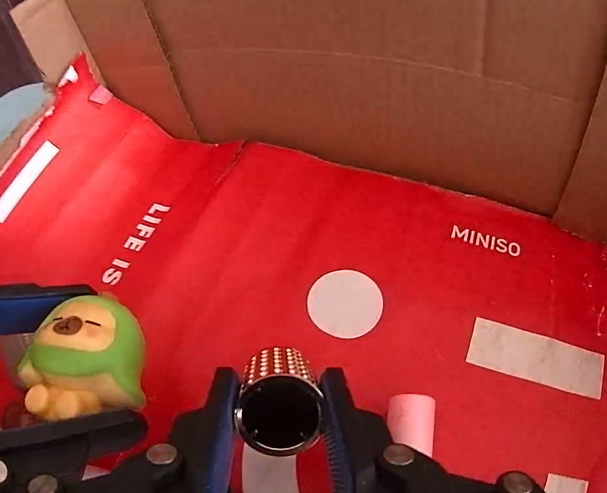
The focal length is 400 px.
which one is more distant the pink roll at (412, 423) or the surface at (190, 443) pink roll at (412, 423)
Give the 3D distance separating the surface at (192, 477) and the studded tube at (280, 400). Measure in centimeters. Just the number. 3.8
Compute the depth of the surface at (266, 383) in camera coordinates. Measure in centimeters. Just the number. 10.3
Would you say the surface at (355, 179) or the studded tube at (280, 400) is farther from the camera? surface at (355, 179)
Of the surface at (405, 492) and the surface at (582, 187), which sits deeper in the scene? surface at (582, 187)
